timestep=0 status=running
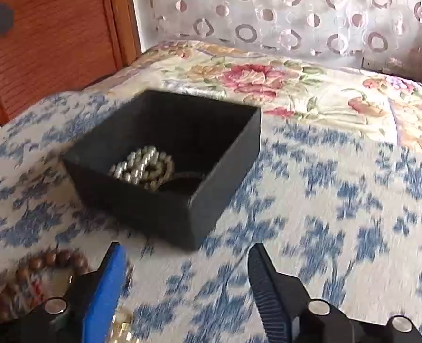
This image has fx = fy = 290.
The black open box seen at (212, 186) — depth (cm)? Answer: 19.7
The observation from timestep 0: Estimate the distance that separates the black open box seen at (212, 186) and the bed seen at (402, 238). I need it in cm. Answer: 16.6
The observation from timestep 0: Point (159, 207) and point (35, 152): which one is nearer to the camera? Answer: point (159, 207)
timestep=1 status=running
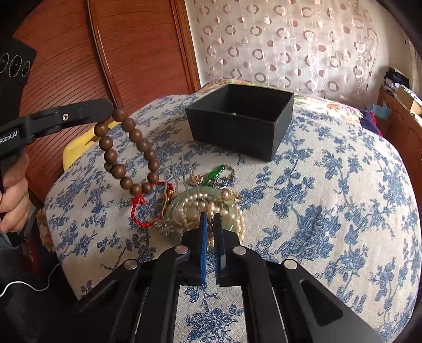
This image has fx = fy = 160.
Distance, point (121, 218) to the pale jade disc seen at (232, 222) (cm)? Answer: 13.2
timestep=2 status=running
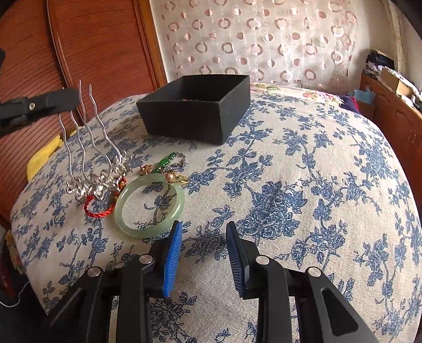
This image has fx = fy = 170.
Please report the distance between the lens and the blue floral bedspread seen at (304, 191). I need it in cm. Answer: 14.8
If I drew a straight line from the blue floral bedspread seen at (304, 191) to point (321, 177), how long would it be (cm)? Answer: 3.2
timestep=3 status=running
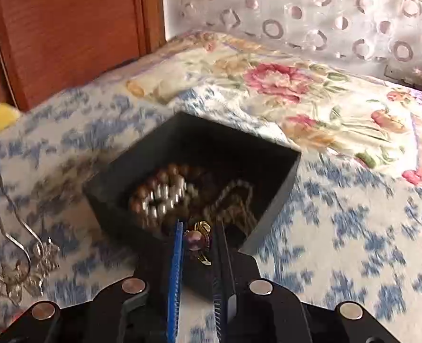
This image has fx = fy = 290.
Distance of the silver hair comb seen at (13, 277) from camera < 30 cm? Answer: Yes
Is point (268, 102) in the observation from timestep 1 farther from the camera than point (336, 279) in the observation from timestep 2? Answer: Yes
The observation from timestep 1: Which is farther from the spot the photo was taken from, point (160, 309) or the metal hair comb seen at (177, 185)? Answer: metal hair comb seen at (177, 185)
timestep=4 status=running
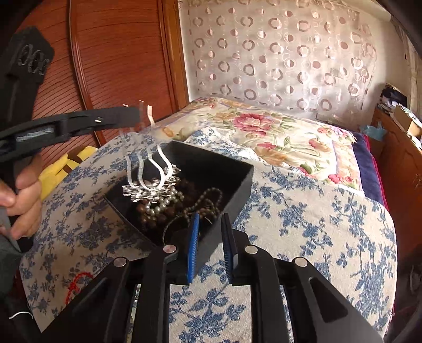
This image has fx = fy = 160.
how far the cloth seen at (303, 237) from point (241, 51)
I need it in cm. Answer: 201.3
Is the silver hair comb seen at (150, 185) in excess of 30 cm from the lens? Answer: No
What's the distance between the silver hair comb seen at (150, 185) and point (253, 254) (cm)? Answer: 12.3
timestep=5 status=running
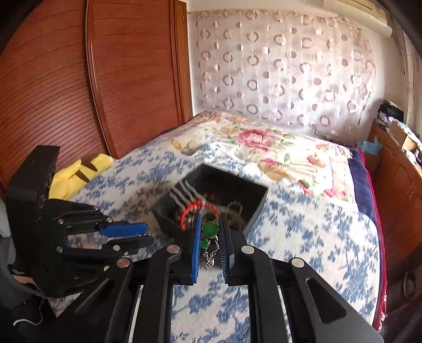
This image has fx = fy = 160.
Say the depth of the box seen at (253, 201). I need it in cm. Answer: 25.8
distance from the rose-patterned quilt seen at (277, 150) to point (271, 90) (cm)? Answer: 113.2
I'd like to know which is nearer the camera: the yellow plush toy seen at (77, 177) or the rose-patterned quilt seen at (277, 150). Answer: yellow plush toy
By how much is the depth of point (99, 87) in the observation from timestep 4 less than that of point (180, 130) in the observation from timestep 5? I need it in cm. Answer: 47.2
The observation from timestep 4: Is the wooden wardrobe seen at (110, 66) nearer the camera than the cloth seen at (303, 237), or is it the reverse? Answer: cloth
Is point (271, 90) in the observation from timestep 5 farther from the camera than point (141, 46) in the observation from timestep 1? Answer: Yes
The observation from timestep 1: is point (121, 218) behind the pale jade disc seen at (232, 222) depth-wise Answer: Yes
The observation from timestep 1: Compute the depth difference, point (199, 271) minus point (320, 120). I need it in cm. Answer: -18.2
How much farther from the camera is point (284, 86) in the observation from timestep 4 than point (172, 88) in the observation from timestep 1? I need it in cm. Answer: 39.4
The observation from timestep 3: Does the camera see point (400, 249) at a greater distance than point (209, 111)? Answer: No
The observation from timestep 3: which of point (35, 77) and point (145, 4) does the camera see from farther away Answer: point (145, 4)
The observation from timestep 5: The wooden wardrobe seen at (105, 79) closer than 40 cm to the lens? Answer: No
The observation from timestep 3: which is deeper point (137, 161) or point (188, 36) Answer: point (188, 36)
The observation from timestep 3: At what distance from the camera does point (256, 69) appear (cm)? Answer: 116.0
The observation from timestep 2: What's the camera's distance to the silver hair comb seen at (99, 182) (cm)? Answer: 12.1
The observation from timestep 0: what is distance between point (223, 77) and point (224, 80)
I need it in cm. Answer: 3.4
